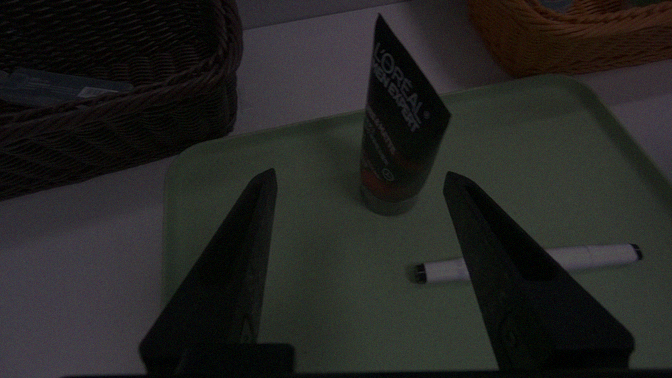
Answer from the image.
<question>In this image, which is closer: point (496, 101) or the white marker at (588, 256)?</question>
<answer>the white marker at (588, 256)</answer>
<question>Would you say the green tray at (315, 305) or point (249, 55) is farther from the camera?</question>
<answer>point (249, 55)</answer>
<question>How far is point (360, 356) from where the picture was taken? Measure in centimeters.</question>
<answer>21.4 centimeters</answer>
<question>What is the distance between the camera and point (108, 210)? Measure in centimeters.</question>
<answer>27.8 centimeters</answer>
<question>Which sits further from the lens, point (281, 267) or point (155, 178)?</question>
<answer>point (155, 178)</answer>
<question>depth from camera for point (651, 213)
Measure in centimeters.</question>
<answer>25.3 centimeters</answer>
